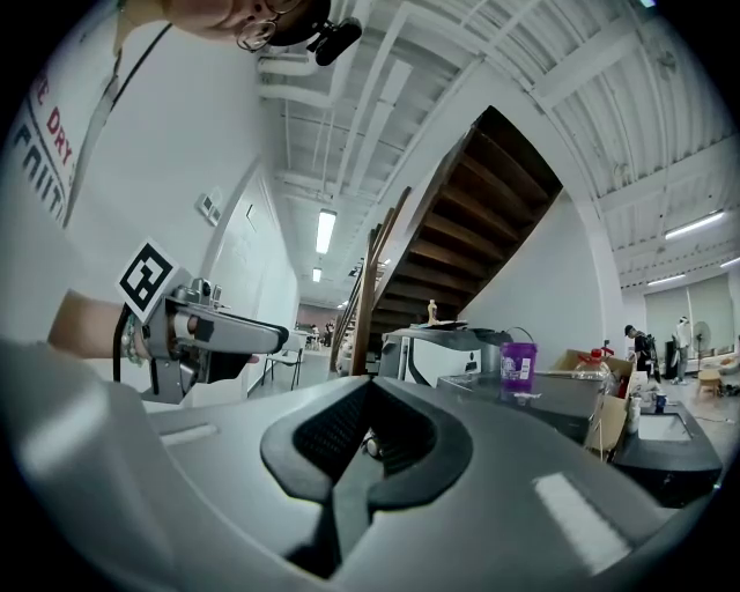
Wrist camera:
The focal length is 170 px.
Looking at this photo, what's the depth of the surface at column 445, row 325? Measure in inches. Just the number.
44.3
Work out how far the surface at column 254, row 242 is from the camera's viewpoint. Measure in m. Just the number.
1.423
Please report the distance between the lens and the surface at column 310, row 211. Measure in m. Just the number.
2.312
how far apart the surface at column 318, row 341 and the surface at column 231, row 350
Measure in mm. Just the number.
3992
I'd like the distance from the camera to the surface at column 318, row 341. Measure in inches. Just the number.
149.0
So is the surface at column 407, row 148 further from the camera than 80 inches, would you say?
no
